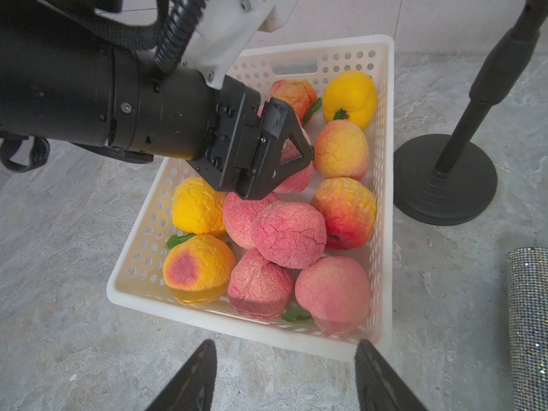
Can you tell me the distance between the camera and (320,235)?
7.66 inches

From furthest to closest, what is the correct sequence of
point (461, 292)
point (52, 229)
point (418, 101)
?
point (52, 229) → point (418, 101) → point (461, 292)

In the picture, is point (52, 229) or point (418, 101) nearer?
point (418, 101)

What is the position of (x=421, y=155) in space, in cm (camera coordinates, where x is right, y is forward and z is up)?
(18.0, 27.5, 5.6)

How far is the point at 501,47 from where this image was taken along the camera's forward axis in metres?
0.154

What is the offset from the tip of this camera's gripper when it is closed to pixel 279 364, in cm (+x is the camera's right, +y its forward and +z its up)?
(0.1, 13.9, -9.8)

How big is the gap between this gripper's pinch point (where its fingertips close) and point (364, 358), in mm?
31

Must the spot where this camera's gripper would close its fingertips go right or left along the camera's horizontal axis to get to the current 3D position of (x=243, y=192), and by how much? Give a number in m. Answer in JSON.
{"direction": "left", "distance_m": 0.027}

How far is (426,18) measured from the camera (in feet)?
1.178

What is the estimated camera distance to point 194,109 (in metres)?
0.153

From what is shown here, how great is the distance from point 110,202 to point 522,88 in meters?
0.638

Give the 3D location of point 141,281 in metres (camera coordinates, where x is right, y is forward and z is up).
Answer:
(-0.142, 0.252, -0.077)

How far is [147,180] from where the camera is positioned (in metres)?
0.414

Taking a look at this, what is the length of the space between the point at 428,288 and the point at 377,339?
11.3cm

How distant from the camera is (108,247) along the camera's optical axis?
365 mm

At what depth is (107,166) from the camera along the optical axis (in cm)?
46.0

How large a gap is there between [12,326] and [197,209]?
0.340 metres

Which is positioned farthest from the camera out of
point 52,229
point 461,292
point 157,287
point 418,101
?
point 52,229

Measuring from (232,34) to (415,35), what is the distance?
385 millimetres

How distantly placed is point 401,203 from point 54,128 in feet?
0.984

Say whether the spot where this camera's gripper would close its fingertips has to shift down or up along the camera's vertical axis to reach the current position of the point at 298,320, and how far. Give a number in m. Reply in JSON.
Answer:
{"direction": "down", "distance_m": 0.048}

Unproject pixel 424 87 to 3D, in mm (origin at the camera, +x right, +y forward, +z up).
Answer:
(225, 342, 163)

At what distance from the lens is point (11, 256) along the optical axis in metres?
0.409

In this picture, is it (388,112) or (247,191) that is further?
(388,112)

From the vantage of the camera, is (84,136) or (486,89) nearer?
(84,136)

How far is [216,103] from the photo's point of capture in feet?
0.527

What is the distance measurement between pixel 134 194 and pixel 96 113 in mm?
315
